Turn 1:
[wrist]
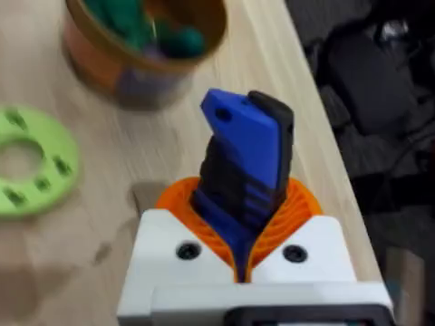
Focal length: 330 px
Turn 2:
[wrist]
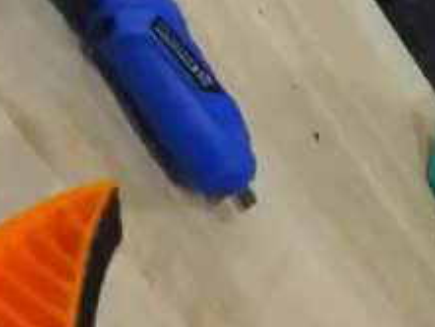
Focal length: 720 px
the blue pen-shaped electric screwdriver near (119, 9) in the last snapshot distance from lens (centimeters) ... 19.2
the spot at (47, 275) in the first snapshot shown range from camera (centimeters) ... 26.9
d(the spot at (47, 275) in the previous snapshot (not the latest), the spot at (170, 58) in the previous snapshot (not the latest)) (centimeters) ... 22.5
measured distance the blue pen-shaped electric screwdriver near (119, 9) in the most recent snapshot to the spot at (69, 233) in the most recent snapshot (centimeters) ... 6.4
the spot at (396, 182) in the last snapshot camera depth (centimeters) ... 33.9
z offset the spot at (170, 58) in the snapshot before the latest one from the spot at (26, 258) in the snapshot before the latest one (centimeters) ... 7.4
